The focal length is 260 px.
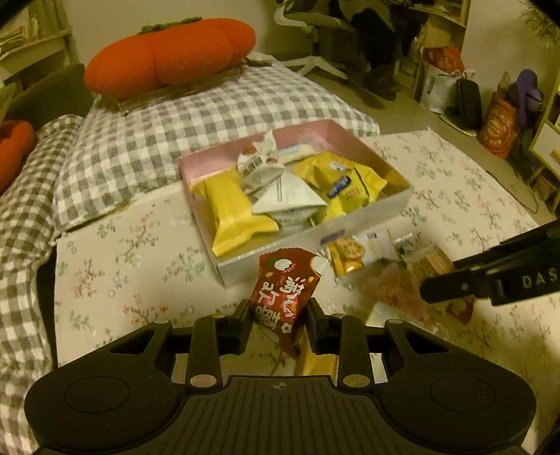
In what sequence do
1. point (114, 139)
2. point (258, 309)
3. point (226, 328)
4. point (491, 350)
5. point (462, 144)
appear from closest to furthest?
point (226, 328), point (258, 309), point (491, 350), point (114, 139), point (462, 144)

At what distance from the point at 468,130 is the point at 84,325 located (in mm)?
1905

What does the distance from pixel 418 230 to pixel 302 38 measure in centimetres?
220.6

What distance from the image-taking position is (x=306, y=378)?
0.204 feet

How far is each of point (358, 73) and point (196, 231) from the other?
172.7 cm

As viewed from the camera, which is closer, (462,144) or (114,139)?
(114,139)

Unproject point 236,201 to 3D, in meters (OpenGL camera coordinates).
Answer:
(-0.049, 0.044, -0.281)

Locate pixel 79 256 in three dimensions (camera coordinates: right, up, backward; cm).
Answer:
(-26.9, -1.9, -27.4)

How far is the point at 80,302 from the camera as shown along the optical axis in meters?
0.23

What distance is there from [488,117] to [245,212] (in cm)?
170.7

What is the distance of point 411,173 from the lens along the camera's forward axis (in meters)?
0.39

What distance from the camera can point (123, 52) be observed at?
1.002 ft

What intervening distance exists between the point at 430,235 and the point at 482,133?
1507mm

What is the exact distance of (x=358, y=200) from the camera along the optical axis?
267 millimetres

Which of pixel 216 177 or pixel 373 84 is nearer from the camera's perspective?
pixel 216 177

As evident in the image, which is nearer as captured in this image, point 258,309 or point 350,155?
point 258,309

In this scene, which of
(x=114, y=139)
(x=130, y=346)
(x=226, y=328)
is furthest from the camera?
(x=114, y=139)

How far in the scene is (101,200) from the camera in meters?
0.31

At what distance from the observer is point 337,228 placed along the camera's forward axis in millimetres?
272

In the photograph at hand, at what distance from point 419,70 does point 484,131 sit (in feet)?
1.99

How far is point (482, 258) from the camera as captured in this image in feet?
0.52

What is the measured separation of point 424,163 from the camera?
412mm

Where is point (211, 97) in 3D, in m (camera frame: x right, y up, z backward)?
(-0.120, 0.249, -0.391)
